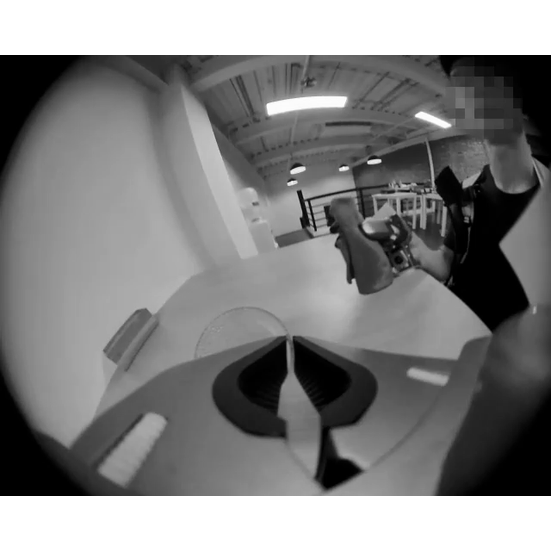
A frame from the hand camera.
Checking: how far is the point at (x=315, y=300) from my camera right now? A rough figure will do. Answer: The range from the camera to the point at (x=315, y=300) is 28 cm.
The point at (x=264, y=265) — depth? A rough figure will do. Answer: The distance from the camera to the point at (x=264, y=265) is 52 cm.
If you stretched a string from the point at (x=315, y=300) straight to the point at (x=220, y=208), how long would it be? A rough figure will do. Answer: distance from the point at (x=315, y=300) to the point at (x=220, y=208) is roughly 90 cm
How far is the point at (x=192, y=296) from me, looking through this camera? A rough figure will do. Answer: The point at (x=192, y=296) sits 48 cm from the camera.
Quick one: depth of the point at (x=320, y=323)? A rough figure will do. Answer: The range from the camera to the point at (x=320, y=323) is 22 cm.
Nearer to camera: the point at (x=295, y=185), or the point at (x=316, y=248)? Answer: Weighing the point at (x=295, y=185) against the point at (x=316, y=248) for camera distance, the nearer is the point at (x=316, y=248).
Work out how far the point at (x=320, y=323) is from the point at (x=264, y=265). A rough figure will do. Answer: Measured in 3D, the distance from the point at (x=320, y=323) to the point at (x=264, y=265) is 35 cm.
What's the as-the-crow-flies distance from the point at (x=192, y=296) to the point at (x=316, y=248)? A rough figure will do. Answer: The direct distance between the point at (x=192, y=296) and the point at (x=316, y=248) works out to 56 cm.
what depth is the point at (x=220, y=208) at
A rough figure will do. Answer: In this image, the depth of the point at (x=220, y=208) is roughly 81 cm.
